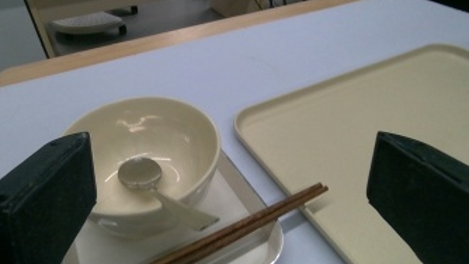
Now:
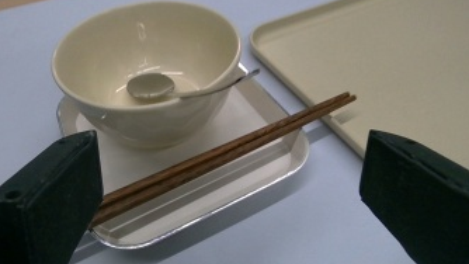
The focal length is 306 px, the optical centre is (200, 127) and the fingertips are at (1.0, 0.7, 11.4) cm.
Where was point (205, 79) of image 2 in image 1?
[190, 169]
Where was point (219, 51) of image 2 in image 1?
[202, 145]
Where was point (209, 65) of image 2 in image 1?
[194, 156]
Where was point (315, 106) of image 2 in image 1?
[290, 197]
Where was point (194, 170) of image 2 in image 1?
out of view
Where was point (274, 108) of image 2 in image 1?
[253, 198]
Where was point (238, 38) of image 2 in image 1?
[217, 137]
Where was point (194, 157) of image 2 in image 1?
[176, 252]
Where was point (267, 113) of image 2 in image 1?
[247, 200]
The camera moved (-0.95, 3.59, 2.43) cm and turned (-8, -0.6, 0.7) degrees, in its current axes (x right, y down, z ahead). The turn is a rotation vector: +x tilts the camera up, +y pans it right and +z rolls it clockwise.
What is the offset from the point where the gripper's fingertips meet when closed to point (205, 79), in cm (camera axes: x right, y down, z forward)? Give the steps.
Match in image 1: (190, 169)
Lens distortion: small
Corrected for the turn = (190, 169) rotated by (8, 0.6, -0.7) degrees = (194, 126)
Disparity in y = 126 − 79 = 47 px
Pixels from centre = 126 − 127 = -1 px
Depth = (focal length × move down − pixels from centre × move ahead) / disparity = (306 × 3.59 − (-1) × 2.43) / 47 = (1098.54 − (-2.43)) / 47 = 1100.97 / 47 = 23.4 cm
Right of the camera = (x − centre x) × depth / focal length = (205 − 200) × 23.4 / 306 = 0.4 cm
Down from the camera = (y − centre y) × depth / focal length = (79 − 127) × 23.4 / 306 = -3.7 cm
Offset = (right, down, depth) − fingertips = (0.4, -3.7, 23.4) − (1.0, 0.7, 11.4) = (-0.6, -4.4, 12.0) cm
If I closed now, would that point be between the fingertips? no
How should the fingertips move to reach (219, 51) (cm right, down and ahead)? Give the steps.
Match in image 1: (202, 145)
Lens distortion: small
Corrected for the turn = (202, 145) rotated by (8, 0.6, -0.7) degrees = (205, 102)
Disparity in y = 102 − 51 = 51 px
Pixels from centre = 102 − 127 = -25 px
Depth = (focal length × move down − pixels from centre × move ahead) / disparity = (306 × 3.59 − (-25) × 2.43) / 51 = (1098.54 − (-60.75)) / 51 = 1159.29 / 51 = 22.7 cm
Right of the camera = (x − centre x) × depth / focal length = (219 − 200) × 22.7 / 306 = 1.4 cm
Down from the camera = (y − centre y) × depth / focal length = (51 − 127) × 22.7 / 306 = -5.6 cm
Offset = (right, down, depth) − fingertips = (1.4, -5.6, 22.7) − (1.0, 0.7, 11.4) = (0.4, -6.3, 11.3) cm
If I closed now, would that point be between the fingertips? no
